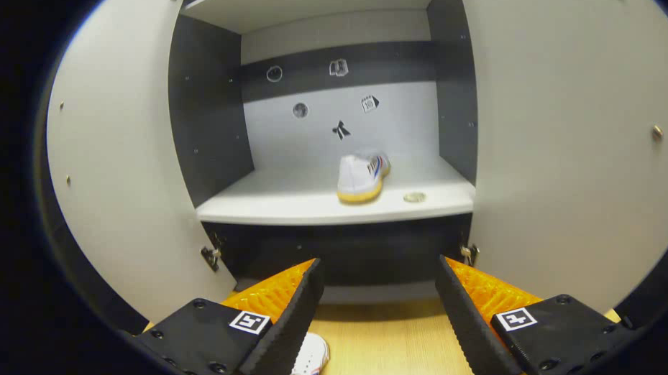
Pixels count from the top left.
The spot at pixel x=396, y=31 has a depth from the camera of 0.409 m.
The spot at pixel x=449, y=199 appears at a camera distance of 0.280 m.
The camera sees the spot at pixel x=305, y=95 at a depth of 0.509 m.
Looking through the camera, the spot at pixel x=287, y=284 is about 0.116 m away.
In the depth comparison of the spot at pixel x=353, y=92 and the spot at pixel x=459, y=83, the closer one is the spot at pixel x=459, y=83.
From the spot at pixel x=353, y=92 to the spot at pixel x=305, y=95 it is 0.115 m.
